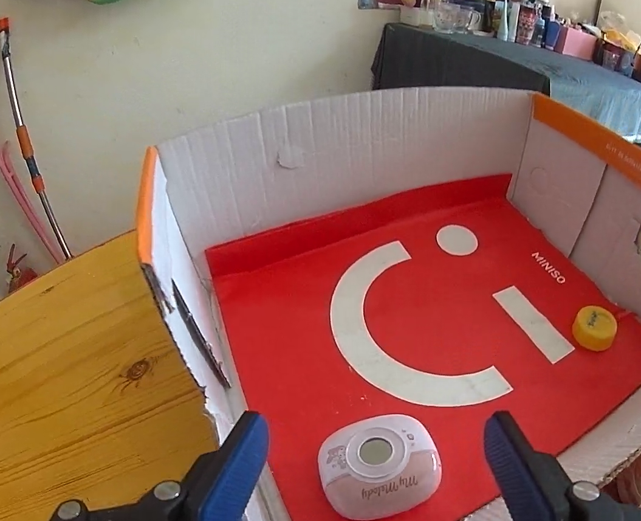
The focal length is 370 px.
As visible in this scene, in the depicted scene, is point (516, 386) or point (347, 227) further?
point (347, 227)

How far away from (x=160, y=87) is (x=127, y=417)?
1.044m

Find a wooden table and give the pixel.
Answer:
[41,385]

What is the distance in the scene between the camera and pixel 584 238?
0.771ft

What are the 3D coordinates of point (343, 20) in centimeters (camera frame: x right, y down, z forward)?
(4.1, -78.4, 102.8)

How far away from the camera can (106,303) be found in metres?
0.264

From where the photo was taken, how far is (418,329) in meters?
0.215

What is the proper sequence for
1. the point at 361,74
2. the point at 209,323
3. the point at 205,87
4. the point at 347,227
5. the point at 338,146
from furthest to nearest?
the point at 361,74
the point at 205,87
the point at 347,227
the point at 338,146
the point at 209,323

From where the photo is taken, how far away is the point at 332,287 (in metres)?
0.244

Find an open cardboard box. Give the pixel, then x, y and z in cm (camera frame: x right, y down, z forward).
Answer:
(351, 142), at (1.8, -7.8, 23.7)

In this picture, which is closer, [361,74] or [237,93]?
[237,93]

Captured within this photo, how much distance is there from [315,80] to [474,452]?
3.993ft

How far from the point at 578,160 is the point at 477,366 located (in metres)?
0.175

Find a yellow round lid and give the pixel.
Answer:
(594,329)

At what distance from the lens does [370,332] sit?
8.50 inches

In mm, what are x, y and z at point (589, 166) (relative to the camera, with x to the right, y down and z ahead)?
(188, -77, 213)

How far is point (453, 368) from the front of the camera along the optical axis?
191 millimetres

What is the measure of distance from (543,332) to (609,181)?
121 millimetres

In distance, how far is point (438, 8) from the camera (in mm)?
925

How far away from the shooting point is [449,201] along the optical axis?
11.36 inches
